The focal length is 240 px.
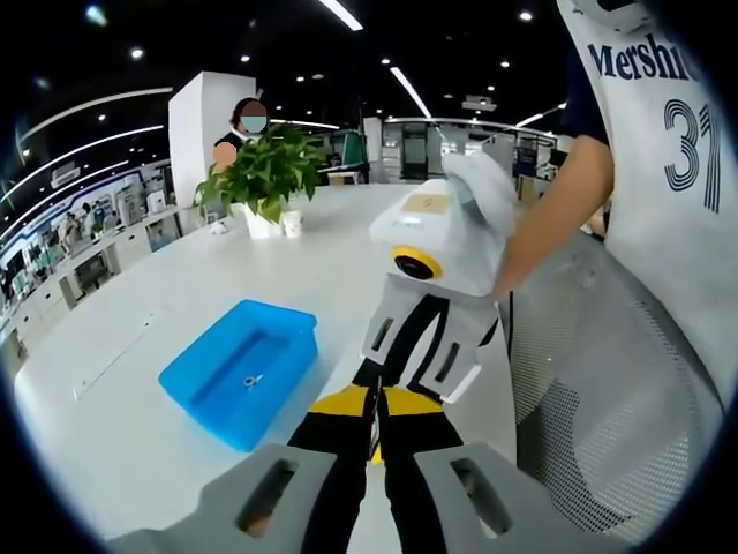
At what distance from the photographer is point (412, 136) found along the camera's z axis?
477.6 centimetres

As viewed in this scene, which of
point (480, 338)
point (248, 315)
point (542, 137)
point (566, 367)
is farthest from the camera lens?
point (542, 137)

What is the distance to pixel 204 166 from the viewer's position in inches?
89.32

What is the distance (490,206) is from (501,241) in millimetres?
28

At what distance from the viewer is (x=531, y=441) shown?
16.2 centimetres

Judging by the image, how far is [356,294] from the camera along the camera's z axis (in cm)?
39.9

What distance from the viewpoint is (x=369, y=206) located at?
101.2 centimetres

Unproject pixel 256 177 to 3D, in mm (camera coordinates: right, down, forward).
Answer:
(-307, -266, 549)

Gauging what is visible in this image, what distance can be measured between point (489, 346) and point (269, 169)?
0.577 m

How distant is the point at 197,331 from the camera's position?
0.307m

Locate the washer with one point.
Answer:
[248, 382]

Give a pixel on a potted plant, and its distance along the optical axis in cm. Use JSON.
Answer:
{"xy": [264, 173], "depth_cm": 50.5}

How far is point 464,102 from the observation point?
4.045 meters

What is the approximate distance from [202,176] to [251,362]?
126.16 inches

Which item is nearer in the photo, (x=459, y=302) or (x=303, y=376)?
(x=459, y=302)

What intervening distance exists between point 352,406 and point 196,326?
367mm

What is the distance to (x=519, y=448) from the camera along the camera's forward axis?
159 millimetres

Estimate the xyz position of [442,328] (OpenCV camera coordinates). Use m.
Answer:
(0.044, 0.032, 0.150)

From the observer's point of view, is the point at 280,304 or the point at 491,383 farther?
the point at 280,304
